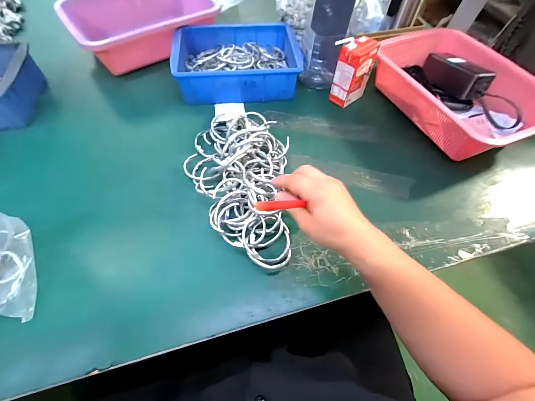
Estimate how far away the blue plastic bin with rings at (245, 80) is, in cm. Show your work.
Endpoints: (169, 66), (303, 60)
True size ~ 27.9 cm
Size in pixels = sqrt((303 - 169)**2 + (66 - 60)**2) = 134 px
Focal length ~ 260 px
Depth = focal length * true size / size in pixels = 260 * 27.9 / 134 = 54.1 cm
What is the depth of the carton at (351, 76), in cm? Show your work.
Endpoints: (364, 36), (340, 107)
True size ~ 14.5 cm
Size in pixels = sqrt((364 - 340)**2 + (107 - 36)**2) = 75 px
Depth = focal length * true size / size in pixels = 260 * 14.5 / 75 = 50.3 cm
